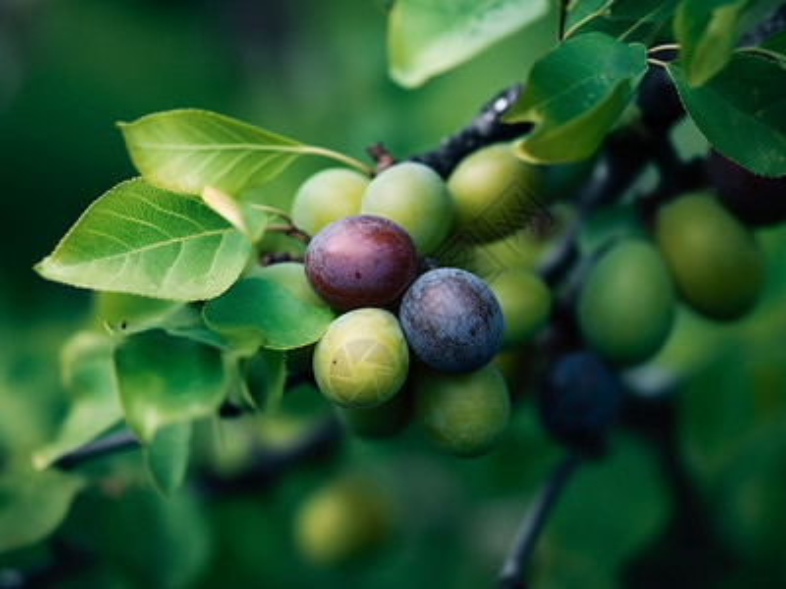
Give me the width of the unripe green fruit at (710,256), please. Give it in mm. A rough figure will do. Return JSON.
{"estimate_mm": 25}
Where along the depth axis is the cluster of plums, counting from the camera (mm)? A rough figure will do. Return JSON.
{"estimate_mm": 297}
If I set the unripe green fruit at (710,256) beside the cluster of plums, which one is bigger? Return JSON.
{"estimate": "cluster of plums"}
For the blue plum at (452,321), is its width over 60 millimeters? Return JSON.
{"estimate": false}
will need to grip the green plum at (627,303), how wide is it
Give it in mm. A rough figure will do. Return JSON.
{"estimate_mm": 27}
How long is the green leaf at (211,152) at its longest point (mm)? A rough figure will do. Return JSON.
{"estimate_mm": 54}
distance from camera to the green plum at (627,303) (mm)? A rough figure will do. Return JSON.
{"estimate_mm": 367}
